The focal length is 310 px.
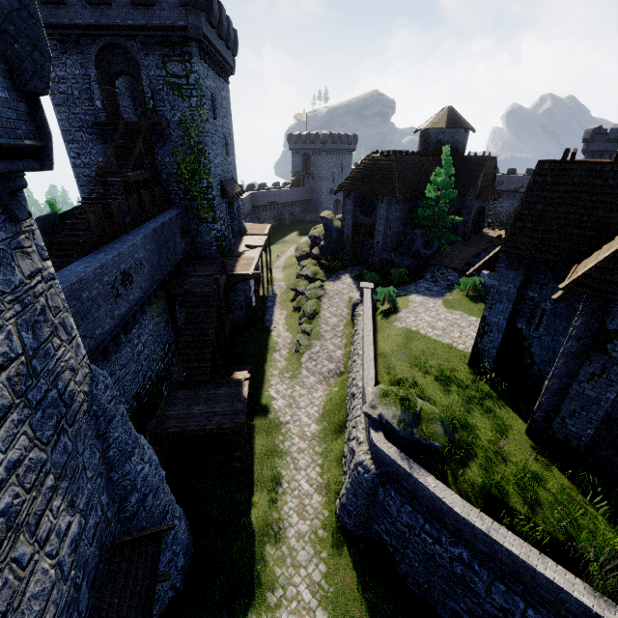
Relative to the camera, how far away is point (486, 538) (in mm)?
8656

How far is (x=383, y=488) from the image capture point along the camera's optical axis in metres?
11.0

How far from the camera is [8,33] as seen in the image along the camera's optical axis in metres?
5.29

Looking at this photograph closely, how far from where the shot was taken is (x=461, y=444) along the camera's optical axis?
11.1 m

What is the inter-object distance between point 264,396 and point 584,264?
1659 centimetres

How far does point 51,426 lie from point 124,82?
30052 millimetres

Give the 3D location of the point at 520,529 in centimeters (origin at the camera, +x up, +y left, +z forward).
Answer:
(-621, -596, 870)

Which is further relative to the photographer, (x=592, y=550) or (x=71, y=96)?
(x=71, y=96)

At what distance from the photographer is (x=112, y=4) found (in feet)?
58.3

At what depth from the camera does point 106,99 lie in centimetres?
2020

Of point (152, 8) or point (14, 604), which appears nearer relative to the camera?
point (14, 604)

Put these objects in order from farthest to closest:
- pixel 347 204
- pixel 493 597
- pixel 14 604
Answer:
pixel 347 204 > pixel 493 597 > pixel 14 604

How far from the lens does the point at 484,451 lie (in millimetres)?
10859

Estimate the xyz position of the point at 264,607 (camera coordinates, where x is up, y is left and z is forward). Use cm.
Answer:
(-1050, 158, 1085)

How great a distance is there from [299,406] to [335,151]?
61421mm

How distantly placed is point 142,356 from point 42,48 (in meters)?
13.2

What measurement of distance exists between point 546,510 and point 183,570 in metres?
12.3

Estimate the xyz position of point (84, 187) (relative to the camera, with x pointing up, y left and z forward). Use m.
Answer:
(8.87, 16.44, 22.62)

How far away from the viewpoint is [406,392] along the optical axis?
12.2 metres

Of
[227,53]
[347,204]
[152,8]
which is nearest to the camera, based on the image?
[152,8]

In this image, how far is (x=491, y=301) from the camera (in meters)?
13.5

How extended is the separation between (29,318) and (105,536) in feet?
19.6

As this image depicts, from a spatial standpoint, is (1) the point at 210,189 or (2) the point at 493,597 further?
(1) the point at 210,189
